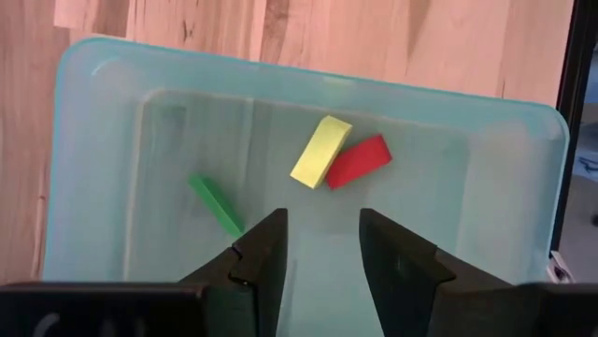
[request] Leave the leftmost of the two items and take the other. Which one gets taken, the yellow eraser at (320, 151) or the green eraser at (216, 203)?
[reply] The yellow eraser.
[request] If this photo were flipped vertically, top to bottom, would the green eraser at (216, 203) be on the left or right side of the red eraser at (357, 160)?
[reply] Left.
